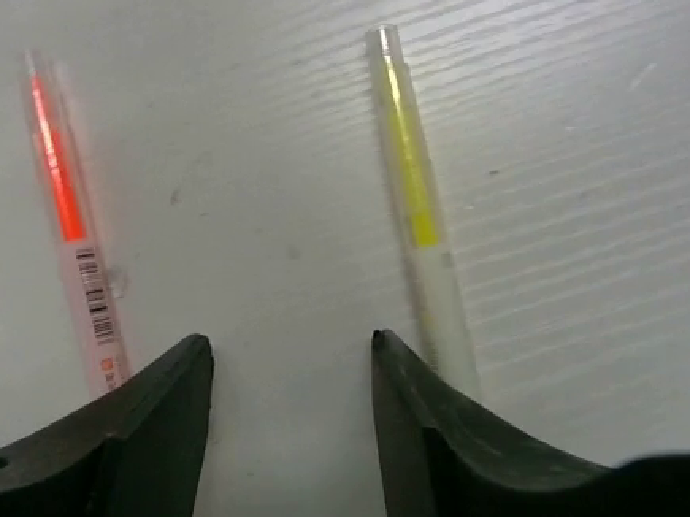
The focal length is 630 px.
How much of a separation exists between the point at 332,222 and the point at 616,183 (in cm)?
6.7

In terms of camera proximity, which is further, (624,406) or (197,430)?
(624,406)

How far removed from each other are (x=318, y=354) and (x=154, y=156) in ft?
0.214

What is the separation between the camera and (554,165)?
0.490 ft

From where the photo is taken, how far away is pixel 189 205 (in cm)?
15.7

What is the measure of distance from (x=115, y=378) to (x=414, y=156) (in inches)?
3.69

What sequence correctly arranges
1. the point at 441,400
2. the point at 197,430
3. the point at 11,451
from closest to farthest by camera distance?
the point at 11,451, the point at 441,400, the point at 197,430

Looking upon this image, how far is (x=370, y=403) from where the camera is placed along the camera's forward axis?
152mm

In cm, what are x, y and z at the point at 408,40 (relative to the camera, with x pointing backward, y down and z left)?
(-15.3, -5.3, -1.5)

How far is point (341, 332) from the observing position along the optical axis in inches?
6.02

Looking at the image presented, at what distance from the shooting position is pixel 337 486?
152 millimetres

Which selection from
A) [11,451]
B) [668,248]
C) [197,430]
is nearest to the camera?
[11,451]

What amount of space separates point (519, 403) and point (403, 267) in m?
0.042

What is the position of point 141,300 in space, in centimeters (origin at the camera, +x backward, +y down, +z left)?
(-15.8, 1.1, 5.2)

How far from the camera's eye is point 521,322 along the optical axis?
149 millimetres

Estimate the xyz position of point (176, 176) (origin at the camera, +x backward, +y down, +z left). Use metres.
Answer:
(-0.157, -0.021, 0.043)

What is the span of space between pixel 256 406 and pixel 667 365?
0.097 m

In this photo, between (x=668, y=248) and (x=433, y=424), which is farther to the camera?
(x=668, y=248)

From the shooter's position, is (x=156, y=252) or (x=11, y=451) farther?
(x=156, y=252)

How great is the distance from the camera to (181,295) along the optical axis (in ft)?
0.514

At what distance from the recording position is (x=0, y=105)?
162 millimetres

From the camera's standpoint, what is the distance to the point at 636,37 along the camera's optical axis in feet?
0.486

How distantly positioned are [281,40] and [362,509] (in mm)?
117
